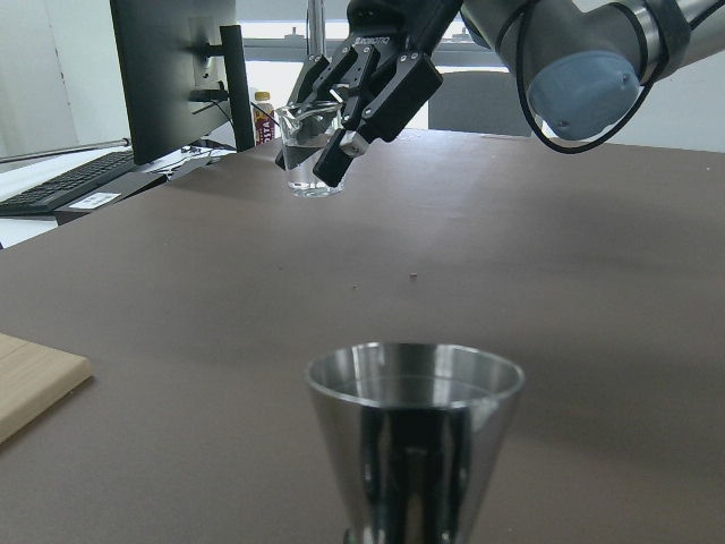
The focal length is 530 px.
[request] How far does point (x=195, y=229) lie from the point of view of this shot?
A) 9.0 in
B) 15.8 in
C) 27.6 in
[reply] C)
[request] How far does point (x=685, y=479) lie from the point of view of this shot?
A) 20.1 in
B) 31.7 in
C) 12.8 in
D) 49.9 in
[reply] C)
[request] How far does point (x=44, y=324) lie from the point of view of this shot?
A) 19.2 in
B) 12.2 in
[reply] A)
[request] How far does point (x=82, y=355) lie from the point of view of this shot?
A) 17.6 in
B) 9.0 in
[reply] A)
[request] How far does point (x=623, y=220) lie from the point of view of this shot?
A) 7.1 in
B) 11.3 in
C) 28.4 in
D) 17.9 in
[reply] C)
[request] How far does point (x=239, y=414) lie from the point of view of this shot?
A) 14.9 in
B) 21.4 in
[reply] A)
